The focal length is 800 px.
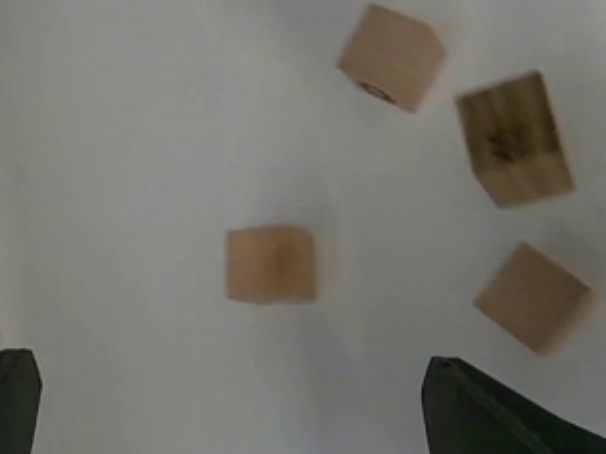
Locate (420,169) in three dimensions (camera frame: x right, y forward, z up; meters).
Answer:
(0.050, 0.348, 0.024)

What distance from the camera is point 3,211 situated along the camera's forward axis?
43.1cm

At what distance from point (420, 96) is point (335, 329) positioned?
0.349ft

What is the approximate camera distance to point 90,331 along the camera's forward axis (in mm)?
396

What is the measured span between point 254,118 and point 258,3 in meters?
0.058

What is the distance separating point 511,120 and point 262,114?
0.451 ft

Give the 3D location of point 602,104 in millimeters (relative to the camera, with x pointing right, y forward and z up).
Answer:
(117, 325, 48)

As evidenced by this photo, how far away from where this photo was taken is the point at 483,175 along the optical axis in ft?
0.922

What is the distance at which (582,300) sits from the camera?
11.35 inches

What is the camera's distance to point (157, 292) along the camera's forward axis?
38.5 cm

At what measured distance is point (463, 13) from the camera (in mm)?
354

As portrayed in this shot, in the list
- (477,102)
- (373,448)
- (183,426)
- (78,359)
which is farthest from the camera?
(78,359)

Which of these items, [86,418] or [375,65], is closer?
[375,65]

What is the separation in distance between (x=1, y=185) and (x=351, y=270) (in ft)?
0.691

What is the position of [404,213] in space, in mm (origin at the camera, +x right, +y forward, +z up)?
(43, 347, 5)

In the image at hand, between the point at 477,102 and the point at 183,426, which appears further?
the point at 183,426

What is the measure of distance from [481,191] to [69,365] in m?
0.218

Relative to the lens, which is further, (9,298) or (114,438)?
(9,298)

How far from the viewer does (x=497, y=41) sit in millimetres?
346

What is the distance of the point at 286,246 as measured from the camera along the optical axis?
334mm

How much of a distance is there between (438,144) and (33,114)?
0.226m

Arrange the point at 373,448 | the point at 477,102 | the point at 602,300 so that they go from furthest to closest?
the point at 373,448 > the point at 602,300 > the point at 477,102

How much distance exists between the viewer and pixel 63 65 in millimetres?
432
